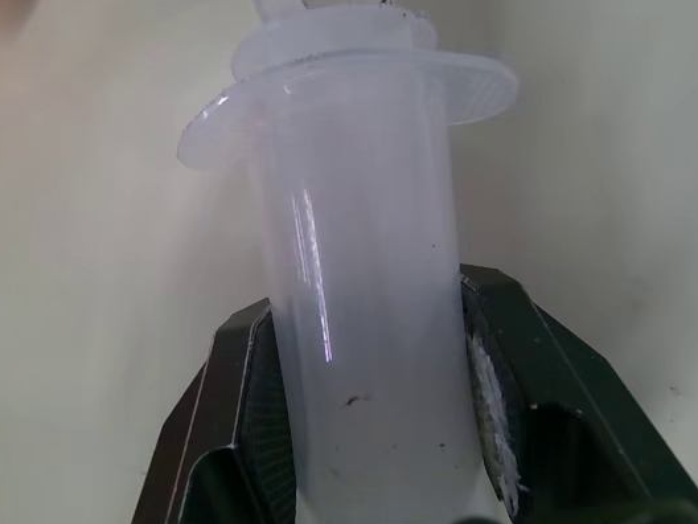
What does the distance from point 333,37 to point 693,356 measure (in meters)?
0.08

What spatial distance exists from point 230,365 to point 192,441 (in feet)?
0.04

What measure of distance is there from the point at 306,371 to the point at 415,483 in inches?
0.95

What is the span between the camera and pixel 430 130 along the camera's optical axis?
8.2 cm

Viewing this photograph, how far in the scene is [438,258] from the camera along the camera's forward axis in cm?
7.9

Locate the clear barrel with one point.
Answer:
(358, 355)

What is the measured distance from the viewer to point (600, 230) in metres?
0.10

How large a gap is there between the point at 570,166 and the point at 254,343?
0.07 meters

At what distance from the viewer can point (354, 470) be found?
7.9 centimetres

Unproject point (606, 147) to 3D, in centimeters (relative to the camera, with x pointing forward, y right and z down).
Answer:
(9.8, 4.6, -2.1)

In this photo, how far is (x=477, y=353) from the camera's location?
3.07 inches

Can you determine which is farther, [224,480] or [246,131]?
[246,131]

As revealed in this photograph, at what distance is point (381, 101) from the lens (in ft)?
0.25

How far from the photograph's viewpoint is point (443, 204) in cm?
8.2

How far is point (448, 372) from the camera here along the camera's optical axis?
8.1cm

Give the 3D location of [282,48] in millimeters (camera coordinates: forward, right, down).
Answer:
(77, -10, -32)
